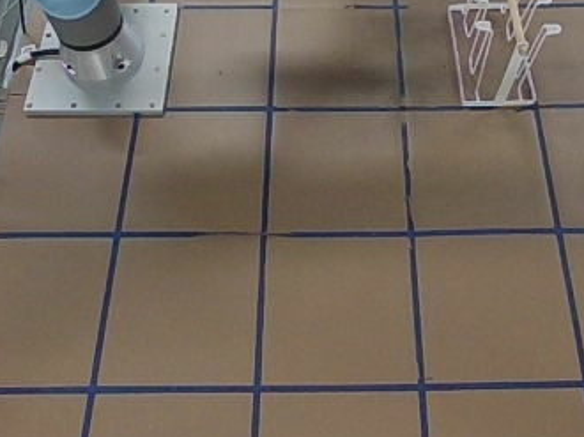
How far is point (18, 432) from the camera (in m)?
0.917
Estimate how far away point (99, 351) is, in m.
0.974
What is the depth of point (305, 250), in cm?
105.0
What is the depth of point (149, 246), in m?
1.054
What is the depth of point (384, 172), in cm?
111.7
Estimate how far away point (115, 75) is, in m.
1.190
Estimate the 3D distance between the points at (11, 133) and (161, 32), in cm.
32.5
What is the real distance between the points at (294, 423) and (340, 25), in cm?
71.8
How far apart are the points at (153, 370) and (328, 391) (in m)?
0.258
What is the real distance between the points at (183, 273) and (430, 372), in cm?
40.8
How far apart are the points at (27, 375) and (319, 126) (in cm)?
59.7
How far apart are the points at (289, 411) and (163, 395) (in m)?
0.183
